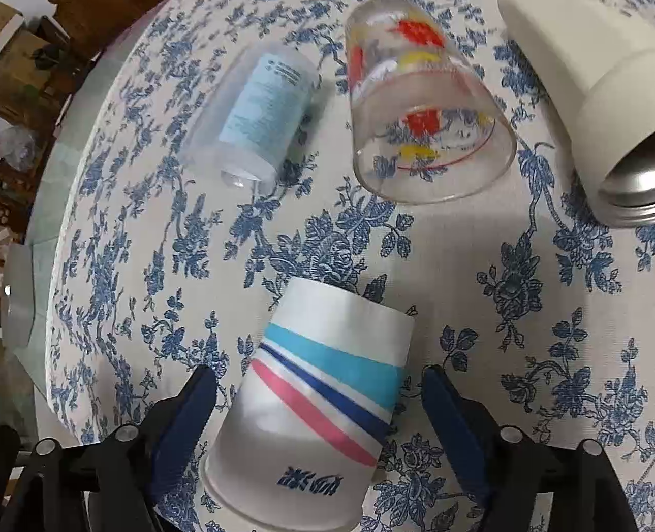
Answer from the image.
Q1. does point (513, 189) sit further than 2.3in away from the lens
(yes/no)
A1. Yes.

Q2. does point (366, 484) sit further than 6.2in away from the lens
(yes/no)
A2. No.

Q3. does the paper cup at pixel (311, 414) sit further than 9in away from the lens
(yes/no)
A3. No.

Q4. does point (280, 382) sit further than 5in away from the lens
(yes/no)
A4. No.

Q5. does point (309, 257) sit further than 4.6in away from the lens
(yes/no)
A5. Yes.

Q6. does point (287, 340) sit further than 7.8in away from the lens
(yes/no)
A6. No.

